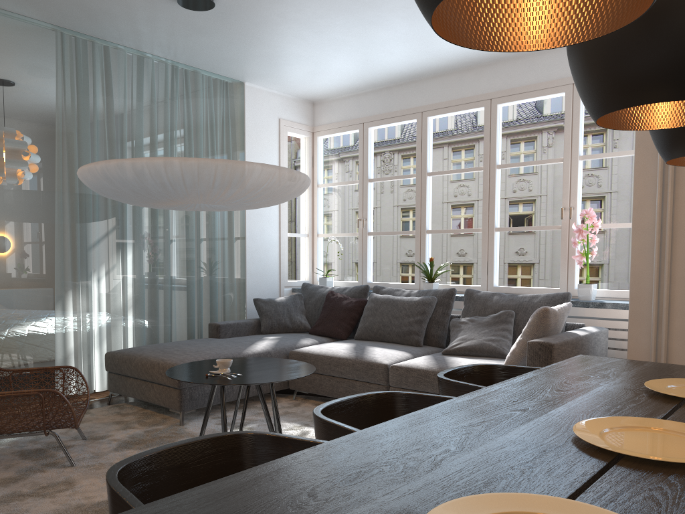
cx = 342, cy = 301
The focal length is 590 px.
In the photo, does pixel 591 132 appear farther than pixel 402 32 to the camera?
Yes

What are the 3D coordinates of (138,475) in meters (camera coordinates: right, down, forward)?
(-0.44, 0.37, 1.27)

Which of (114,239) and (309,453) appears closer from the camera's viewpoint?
(309,453)

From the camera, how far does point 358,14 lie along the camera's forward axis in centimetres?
407

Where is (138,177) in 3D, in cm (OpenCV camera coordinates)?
(-112, -68, 326)

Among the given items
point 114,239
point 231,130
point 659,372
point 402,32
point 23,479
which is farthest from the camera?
point 231,130

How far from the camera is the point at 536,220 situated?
58813 millimetres

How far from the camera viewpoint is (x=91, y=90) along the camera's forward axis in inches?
177

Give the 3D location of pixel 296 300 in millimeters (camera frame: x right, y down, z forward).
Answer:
(-436, -6, 5542)

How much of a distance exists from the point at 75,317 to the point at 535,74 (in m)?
4.09

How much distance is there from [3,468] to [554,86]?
458cm

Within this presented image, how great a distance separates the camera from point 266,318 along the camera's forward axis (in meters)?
5.34

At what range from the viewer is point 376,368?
4034mm

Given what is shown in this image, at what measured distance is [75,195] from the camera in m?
4.45

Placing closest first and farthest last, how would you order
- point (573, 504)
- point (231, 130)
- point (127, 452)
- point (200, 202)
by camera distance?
1. point (573, 504)
2. point (127, 452)
3. point (200, 202)
4. point (231, 130)

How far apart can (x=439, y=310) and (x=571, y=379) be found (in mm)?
2623

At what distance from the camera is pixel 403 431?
1448 mm

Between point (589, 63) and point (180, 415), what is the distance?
336 centimetres

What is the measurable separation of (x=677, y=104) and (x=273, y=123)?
4.92m

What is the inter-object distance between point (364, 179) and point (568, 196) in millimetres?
2066

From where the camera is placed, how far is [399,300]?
15.9ft

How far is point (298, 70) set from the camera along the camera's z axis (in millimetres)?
5275

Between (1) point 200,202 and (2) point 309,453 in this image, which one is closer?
(2) point 309,453
